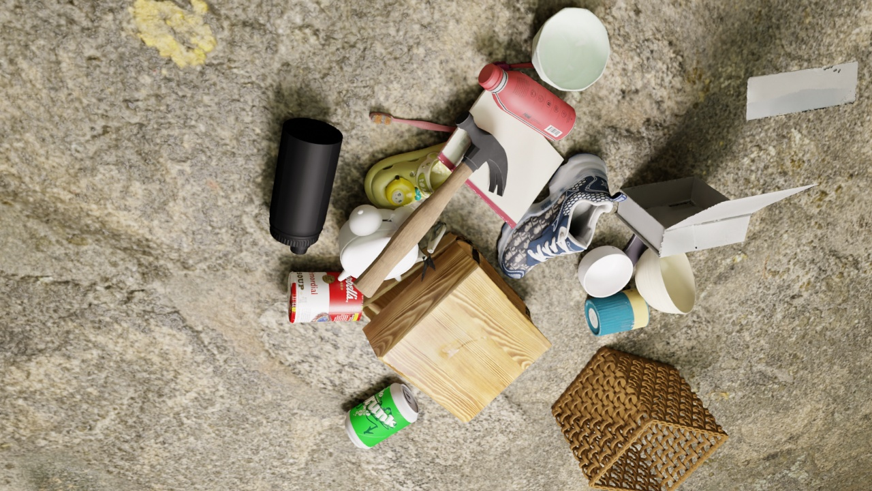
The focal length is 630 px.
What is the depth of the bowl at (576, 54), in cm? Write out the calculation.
Edge pixels: (570, 7), (570, 91)
Actual span across the line of sight ≈ 12.5 cm
Span in the image = 91 − 7 = 84 px
Depth = focal length × actual span ÷ span in the image = 630 × 12.5 ÷ 84 = 93.8 cm
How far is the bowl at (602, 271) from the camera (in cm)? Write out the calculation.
Edge pixels: (577, 271), (633, 271)
Actual span across the line of sight ≈ 10.9 cm
Span in the image = 633 − 577 = 56 px
Depth = focal length × actual span ÷ span in the image = 630 × 10.9 ÷ 56 = 122.6 cm
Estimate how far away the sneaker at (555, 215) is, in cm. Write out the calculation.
Edge pixels: (606, 165), (503, 272)
Actual span across the line of sight ≈ 25.7 cm
Span in the image = √((606 − 503)² + (272 − 165)²) = 149 px
Depth = focal length × actual span ÷ span in the image = 630 × 25.7 ÷ 149 = 108.7 cm
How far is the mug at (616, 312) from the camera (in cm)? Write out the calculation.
Edge pixels: (586, 319), (648, 306)
Actual span across the line of sight ≈ 13.2 cm
Span in the image = √((648 − 586)² + (319 − 306)²) = 63 px
Depth = focal length × actual span ÷ span in the image = 630 × 13.2 ÷ 63 = 132.0 cm
